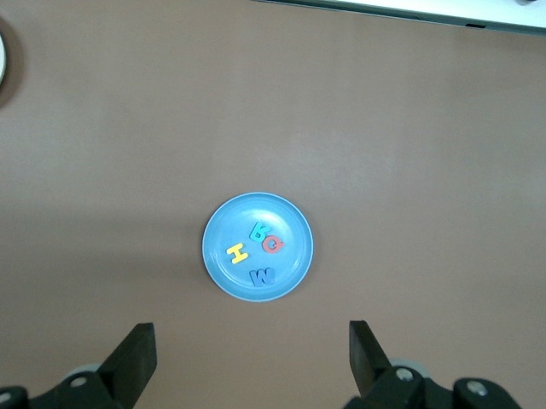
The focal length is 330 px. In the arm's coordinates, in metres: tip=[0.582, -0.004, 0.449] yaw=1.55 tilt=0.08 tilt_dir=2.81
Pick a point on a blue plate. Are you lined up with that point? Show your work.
Blue plate: at (257, 238)
Spot straight below the gripper: (260, 229)
Offset right in the image ≈ -0.007 m
Offset up in the image ≈ -0.016 m
Image right, in the arm's axes = (cos(yaw), sin(yaw)) = (cos(1.55), sin(1.55)) = (0.021, 1.000)
Image up, in the arm's axes = (-sin(yaw), cos(yaw)) = (-1.000, 0.021)
Move = offset right × image right + offset up × image up = -0.007 × (0.021, 1.000) + (-0.016) × (-1.000, 0.021) = (0.016, -0.007) m
Goal = tip + move = (0.582, -0.004) + (0.016, -0.007) = (0.598, -0.011) m
Length of the move = √(0.016² + (-0.007)²) = 0.017 m
Lined up (within 0.02 m)? 0.017 < 0.02, so yes
